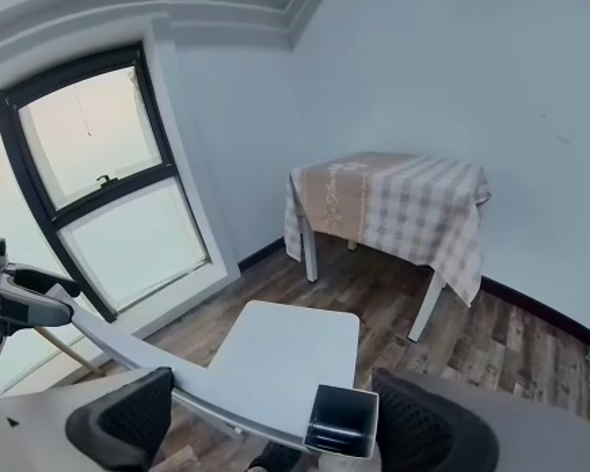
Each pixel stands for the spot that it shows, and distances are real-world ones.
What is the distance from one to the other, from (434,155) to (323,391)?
4.601ft

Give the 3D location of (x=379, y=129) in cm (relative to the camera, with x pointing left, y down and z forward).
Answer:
(-54.1, -69.2, 126.5)

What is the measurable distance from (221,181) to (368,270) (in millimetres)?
1162

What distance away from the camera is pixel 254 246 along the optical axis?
160.0 centimetres

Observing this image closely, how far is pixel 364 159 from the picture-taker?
1.079m

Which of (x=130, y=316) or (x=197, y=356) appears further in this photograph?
(x=130, y=316)

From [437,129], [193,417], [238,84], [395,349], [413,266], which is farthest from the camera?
[413,266]

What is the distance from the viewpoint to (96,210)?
3.203 feet

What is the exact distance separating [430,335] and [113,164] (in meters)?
2.094

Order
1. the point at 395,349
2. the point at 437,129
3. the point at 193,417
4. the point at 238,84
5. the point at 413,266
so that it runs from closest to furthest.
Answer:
the point at 193,417 → the point at 395,349 → the point at 437,129 → the point at 238,84 → the point at 413,266

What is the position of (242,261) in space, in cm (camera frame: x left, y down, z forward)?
(40.5, 18.8, 154.0)

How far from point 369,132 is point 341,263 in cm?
93.5

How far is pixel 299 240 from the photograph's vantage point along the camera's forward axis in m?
1.178

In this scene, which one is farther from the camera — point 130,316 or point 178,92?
point 130,316

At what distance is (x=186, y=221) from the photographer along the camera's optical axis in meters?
1.470

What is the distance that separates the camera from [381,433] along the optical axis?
6.8 centimetres

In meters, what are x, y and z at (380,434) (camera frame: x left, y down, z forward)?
(-0.044, 0.092, 0.069)

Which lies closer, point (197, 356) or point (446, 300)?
point (197, 356)

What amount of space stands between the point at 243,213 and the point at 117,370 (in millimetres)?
1365

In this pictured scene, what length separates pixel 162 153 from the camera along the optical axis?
119.8 centimetres

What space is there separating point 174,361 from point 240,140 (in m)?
1.424

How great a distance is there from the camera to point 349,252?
5.408 feet

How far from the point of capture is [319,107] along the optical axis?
1.493 m
